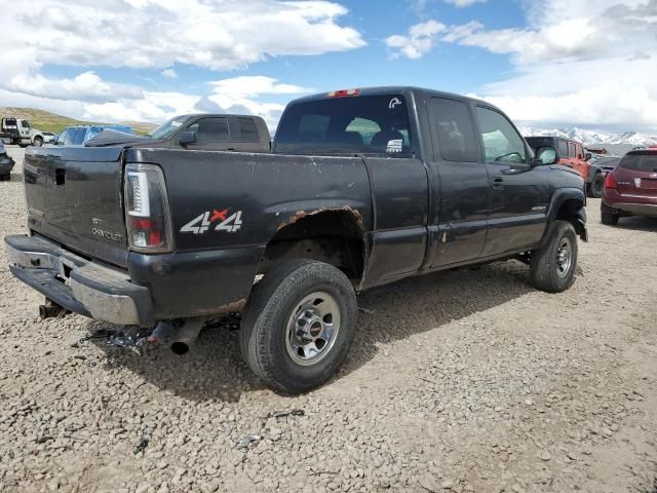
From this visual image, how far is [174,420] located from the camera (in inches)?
114

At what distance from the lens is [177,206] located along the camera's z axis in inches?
98.9

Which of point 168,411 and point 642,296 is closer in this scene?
point 168,411

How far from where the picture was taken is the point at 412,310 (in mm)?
4816

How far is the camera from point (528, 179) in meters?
4.98

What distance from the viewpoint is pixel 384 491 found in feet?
7.89

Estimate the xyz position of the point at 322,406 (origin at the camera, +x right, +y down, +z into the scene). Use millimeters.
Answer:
(-34, 971, 3102)

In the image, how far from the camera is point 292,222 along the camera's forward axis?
300 cm

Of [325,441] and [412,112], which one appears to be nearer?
[325,441]

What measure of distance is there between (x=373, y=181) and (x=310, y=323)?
104 centimetres

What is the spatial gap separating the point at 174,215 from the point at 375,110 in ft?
7.28

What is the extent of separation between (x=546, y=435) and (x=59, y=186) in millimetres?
3267

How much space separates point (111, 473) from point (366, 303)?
9.65 feet

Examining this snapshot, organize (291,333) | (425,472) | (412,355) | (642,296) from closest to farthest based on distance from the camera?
(425,472) → (291,333) → (412,355) → (642,296)

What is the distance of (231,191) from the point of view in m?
2.70

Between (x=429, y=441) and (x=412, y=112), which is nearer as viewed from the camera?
(x=429, y=441)

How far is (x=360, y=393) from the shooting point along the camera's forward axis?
326 centimetres

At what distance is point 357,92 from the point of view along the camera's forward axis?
4.30 m

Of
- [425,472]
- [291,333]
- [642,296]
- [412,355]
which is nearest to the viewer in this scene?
[425,472]

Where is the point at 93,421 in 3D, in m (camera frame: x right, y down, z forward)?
(-1.30, 0.97, 2.82)

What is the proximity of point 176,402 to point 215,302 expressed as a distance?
764 millimetres

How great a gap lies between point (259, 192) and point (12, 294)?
3.25 metres

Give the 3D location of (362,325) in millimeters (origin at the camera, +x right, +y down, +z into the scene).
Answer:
(296, 676, 4391)
